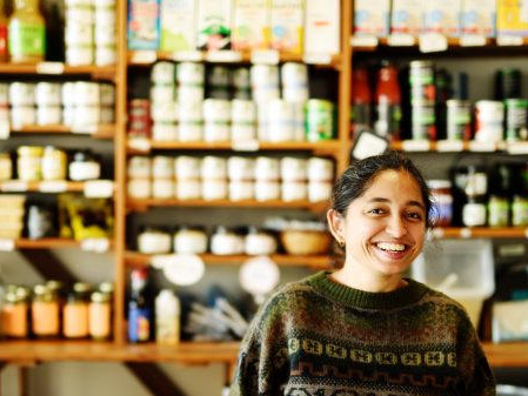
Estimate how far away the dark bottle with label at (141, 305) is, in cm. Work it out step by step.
Opposite edges: (140, 267), (139, 342)
Physical size ≈ 28.7 cm
Size in pixels = √((140 - 139)² + (342 - 267)²) = 75 px
Focal length ≈ 1010 px
Depth = focal length × physical size / size in pixels = 1010 × 28.7 / 75 = 386.5 cm
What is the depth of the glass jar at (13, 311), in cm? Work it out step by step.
Opposite edges: (15, 284), (14, 338)
Physical size ≈ 20.4 cm
Size in pixels = √((15 - 14)² + (338 - 284)²) = 54 px
Depth = focal length × physical size / size in pixels = 1010 × 20.4 / 54 = 381.6 cm
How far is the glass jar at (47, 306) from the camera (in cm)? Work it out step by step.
Opposite edges: (45, 282), (45, 338)
Physical size ≈ 21.6 cm
Size in pixels = 338 - 282 = 56 px
Depth = focal length × physical size / size in pixels = 1010 × 21.6 / 56 = 389.6 cm
